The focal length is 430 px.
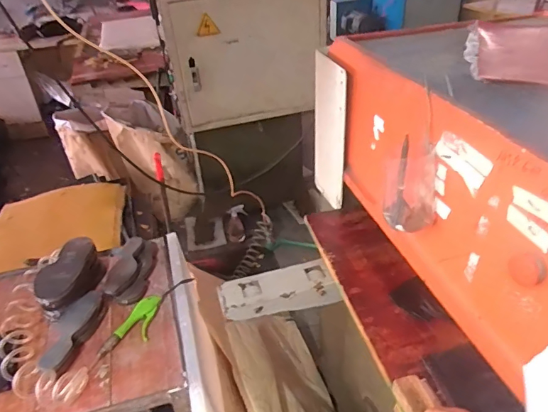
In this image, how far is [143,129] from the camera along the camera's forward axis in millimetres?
2261

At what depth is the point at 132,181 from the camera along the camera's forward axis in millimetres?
2357

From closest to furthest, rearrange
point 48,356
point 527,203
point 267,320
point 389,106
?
point 527,203 → point 389,106 → point 48,356 → point 267,320

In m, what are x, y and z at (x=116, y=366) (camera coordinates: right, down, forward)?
(-0.337, 0.344, 0.926)

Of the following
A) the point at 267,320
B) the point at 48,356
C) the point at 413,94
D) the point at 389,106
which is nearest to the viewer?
the point at 413,94

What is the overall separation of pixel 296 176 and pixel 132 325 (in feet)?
4.97

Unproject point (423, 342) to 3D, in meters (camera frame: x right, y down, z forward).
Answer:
(0.229, 0.208, 0.663)

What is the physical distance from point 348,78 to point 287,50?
94.7 cm

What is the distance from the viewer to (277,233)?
2.53m

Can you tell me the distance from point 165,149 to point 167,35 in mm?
931

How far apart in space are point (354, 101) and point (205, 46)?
2.836ft

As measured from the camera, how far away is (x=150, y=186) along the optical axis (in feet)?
7.82

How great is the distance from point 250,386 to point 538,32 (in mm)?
973

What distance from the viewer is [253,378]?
1101 millimetres

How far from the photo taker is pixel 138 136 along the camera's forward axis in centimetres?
226.8

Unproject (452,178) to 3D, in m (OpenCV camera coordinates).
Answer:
(0.241, -0.037, 0.585)

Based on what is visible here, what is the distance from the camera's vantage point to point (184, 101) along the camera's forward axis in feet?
5.32

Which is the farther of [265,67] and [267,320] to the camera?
[265,67]

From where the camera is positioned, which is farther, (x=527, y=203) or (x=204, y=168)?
(x=204, y=168)

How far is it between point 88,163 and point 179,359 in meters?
1.74

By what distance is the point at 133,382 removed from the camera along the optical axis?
0.89m

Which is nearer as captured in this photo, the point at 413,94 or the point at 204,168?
the point at 413,94

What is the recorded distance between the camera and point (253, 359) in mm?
1142
